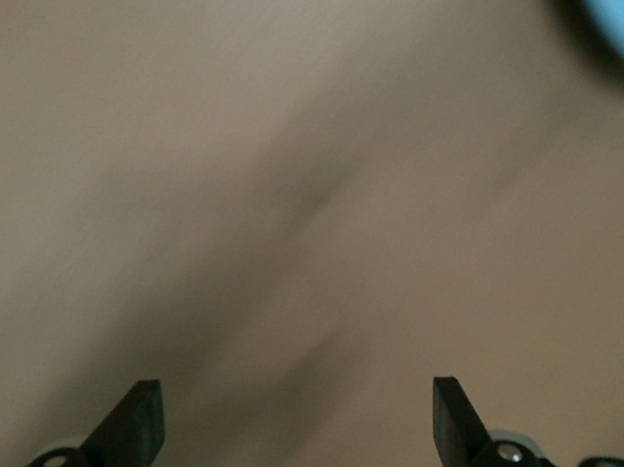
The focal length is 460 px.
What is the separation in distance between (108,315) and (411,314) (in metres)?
0.169

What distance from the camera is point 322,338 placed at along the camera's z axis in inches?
10.60

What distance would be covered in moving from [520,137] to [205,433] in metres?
0.249

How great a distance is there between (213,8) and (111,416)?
0.179 m

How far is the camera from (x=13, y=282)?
0.241 m

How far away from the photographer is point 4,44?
0.692ft

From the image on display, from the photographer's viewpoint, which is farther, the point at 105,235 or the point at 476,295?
the point at 476,295

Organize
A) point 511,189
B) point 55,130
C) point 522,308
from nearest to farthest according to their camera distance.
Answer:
point 55,130 < point 511,189 < point 522,308

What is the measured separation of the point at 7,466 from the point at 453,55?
33.5 cm

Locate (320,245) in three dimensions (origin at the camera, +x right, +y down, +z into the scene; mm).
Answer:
(5, 6, 253)

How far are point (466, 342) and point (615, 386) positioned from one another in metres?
0.117

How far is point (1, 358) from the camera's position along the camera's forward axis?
252mm

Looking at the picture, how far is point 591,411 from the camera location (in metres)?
0.306

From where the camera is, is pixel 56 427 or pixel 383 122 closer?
pixel 383 122

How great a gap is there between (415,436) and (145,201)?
22.0cm

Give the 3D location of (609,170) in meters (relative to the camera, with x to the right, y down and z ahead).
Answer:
(0.174, -0.037, 0.259)

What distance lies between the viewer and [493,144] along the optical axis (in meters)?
0.248

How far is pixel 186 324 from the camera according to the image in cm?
25.8

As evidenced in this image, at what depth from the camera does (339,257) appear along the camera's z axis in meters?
0.256

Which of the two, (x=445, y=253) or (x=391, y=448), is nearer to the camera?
(x=445, y=253)

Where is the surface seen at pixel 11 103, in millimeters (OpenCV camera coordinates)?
(-142, -61, 218)

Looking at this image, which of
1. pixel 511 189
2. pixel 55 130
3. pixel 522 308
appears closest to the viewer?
pixel 55 130

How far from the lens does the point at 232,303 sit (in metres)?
0.257
